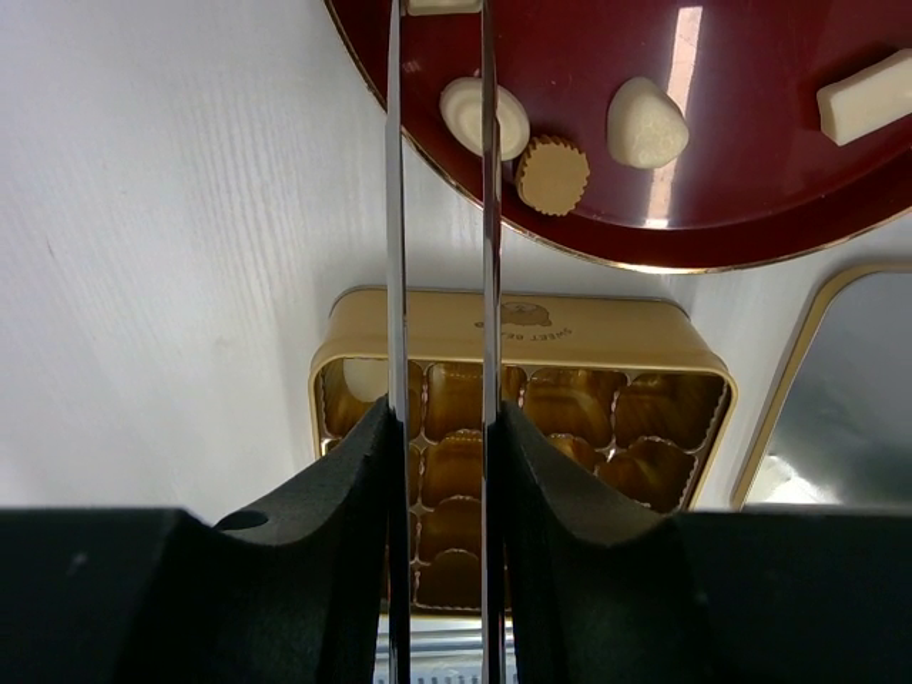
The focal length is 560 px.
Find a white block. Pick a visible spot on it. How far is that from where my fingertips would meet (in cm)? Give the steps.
Where the fingertips would meet: pixel (444, 413), depth ≈ 14.9 cm
White block: pixel (872, 99), depth ≈ 20.8 cm
Ahead = object depth - fingertip depth = 20.8 - 14.9 = 5.9 cm
Right of the fingertips ≈ 16.0 cm
Down from the fingertips ≈ -11.1 cm
Total distance = sqrt(ahead^2 + right^2 + down^2) = sqrt(5.9^2 + 16.0^2 + (-11.1)^2) = 20.3 cm
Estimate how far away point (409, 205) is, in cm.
24.8
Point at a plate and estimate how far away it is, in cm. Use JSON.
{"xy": [761, 188], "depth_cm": 24.1}
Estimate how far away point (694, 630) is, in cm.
3.3
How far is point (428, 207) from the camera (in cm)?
24.8
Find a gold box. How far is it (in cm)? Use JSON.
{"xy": [616, 376], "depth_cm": 24.4}
